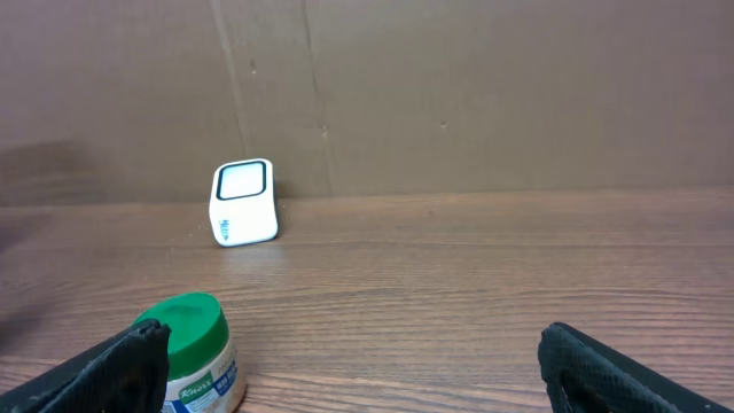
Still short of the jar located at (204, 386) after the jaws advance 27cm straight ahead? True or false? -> False
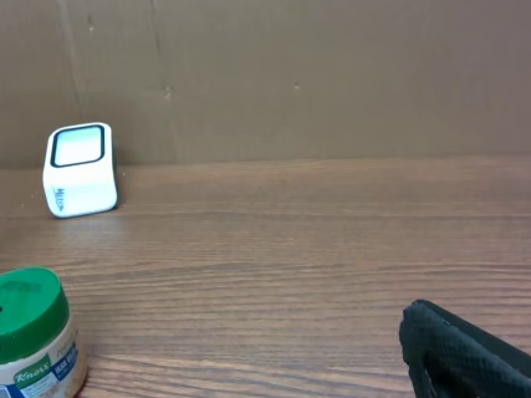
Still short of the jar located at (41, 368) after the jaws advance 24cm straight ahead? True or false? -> False
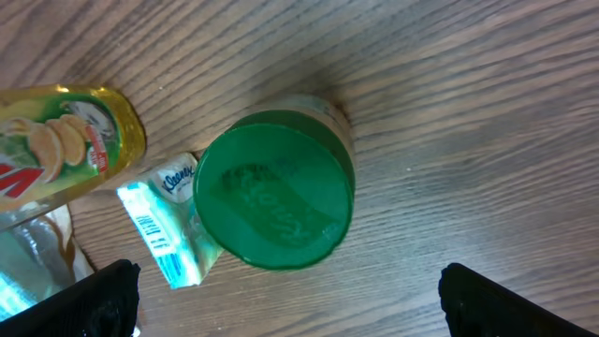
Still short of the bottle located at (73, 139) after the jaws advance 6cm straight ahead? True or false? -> True
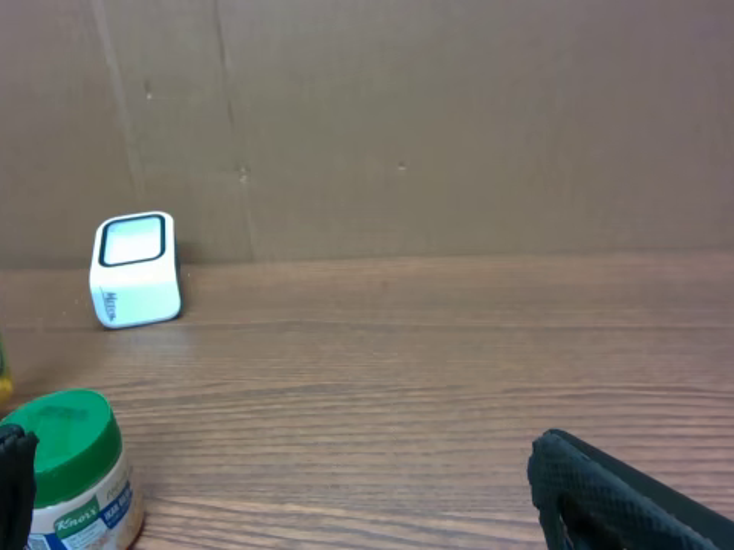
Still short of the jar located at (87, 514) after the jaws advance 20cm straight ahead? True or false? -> False
